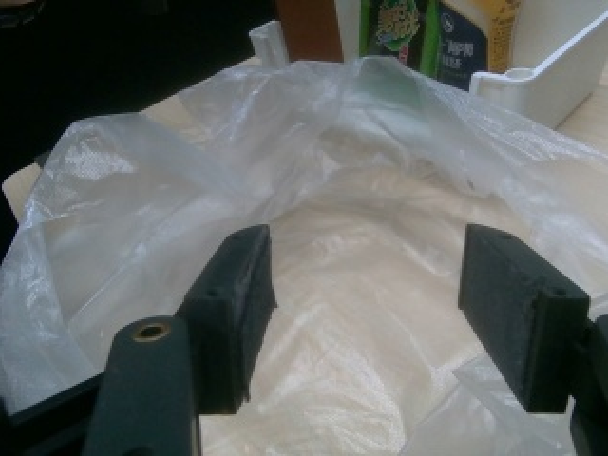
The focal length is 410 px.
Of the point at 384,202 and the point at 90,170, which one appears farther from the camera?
the point at 384,202

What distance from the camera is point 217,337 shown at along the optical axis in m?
0.07

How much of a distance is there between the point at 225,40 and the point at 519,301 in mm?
1298

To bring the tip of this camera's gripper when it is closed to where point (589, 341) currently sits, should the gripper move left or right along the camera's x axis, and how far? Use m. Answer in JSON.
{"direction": "right", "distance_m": 0.031}

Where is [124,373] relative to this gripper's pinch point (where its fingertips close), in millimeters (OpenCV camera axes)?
(-41, 14, -53)

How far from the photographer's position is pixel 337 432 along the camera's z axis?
197mm

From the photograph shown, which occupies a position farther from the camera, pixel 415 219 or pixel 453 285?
pixel 415 219

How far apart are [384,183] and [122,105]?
1.06 m

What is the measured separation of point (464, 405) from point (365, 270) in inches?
3.91

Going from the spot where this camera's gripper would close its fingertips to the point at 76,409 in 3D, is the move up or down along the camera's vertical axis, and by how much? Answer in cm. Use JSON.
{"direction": "down", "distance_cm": 2.1}

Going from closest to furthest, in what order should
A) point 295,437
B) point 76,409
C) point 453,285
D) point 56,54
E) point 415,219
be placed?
point 76,409 → point 295,437 → point 453,285 → point 415,219 → point 56,54

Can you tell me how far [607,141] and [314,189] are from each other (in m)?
0.23

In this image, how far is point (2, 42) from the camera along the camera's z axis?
3.261 ft

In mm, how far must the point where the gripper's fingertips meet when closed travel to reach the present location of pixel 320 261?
167

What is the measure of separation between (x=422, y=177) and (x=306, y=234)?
91 millimetres

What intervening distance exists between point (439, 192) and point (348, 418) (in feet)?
0.54

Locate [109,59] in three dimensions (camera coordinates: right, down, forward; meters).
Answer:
(-0.506, -0.439, 1.106)

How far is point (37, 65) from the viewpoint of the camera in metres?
1.04

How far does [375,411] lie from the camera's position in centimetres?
19.9

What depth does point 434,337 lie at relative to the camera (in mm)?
218

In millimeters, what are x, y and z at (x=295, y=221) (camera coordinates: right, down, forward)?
(-6, -5, 309)

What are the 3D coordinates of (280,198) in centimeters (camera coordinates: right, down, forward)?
(-1.7, -2.1, 30.3)

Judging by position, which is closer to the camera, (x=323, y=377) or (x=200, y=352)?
(x=200, y=352)

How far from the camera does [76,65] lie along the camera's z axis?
1080 millimetres

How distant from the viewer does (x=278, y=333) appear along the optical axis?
244mm

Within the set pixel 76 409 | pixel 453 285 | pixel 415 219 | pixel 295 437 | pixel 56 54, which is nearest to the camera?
pixel 76 409

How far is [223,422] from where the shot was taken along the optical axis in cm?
21.4
